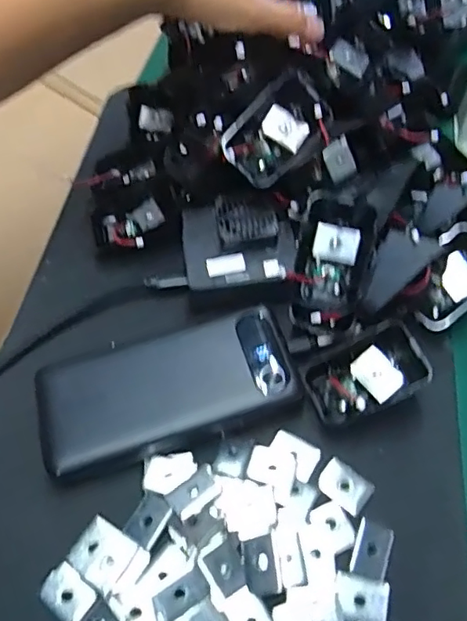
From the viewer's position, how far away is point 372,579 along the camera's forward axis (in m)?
0.292

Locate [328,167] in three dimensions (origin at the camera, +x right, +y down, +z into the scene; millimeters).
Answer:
(65, -98, 379)

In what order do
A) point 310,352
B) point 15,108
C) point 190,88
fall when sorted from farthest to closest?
point 15,108 → point 190,88 → point 310,352

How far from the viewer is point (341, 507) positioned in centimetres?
31.4

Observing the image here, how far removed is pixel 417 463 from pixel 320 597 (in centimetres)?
9.8

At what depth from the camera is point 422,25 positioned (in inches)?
19.64

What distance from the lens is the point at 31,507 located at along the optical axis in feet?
1.074

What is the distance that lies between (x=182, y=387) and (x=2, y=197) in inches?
13.74

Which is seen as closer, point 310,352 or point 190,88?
point 310,352

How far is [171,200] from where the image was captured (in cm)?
41.5

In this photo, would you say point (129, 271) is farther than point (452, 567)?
Yes

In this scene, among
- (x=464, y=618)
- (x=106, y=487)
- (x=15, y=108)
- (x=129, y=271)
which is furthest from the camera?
(x=15, y=108)

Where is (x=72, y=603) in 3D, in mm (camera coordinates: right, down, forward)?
(-84, 153, 294)

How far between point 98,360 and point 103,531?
0.102 meters

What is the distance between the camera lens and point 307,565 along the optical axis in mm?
296

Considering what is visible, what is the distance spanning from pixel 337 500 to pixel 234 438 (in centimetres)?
6.9

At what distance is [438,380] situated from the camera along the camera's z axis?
357 mm

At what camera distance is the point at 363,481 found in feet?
1.056

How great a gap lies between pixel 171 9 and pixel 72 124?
11.01 inches

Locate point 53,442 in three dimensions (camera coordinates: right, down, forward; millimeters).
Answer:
(-103, 76, 325)

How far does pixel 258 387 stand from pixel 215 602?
0.386 feet

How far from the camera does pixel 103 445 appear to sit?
12.71 inches
